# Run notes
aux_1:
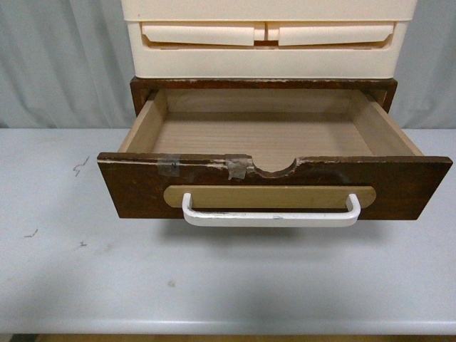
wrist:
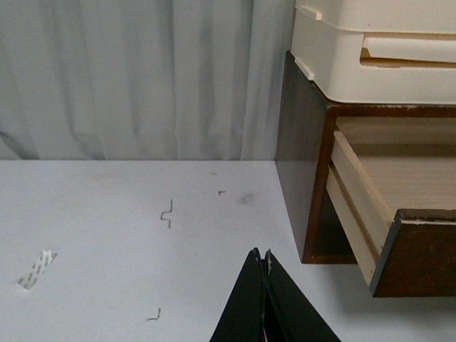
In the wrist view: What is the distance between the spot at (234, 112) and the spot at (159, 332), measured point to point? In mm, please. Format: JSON {"result_mm": 386}
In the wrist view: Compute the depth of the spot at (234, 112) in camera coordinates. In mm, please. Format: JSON {"result_mm": 640}
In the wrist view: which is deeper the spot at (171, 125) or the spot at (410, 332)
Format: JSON {"result": "spot at (171, 125)"}
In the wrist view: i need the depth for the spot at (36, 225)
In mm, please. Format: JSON {"result_mm": 528}
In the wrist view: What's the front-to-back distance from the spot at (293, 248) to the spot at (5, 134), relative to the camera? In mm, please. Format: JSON {"result_mm": 153}
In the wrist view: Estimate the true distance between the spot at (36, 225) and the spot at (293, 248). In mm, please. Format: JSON {"result_mm": 372}
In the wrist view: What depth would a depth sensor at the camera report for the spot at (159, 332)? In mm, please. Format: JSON {"result_mm": 376}
